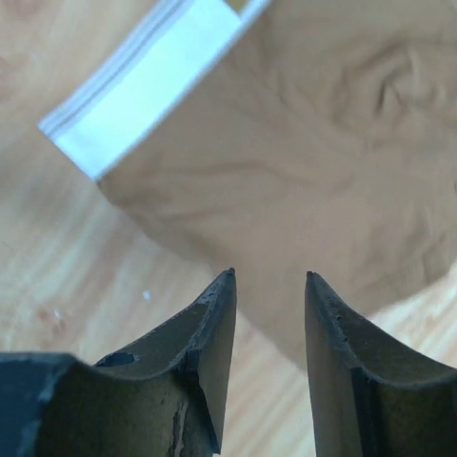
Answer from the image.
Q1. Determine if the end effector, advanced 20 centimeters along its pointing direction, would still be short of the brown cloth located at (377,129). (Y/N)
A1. N

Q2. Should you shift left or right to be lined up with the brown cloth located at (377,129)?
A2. right

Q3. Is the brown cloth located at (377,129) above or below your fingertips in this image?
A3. above

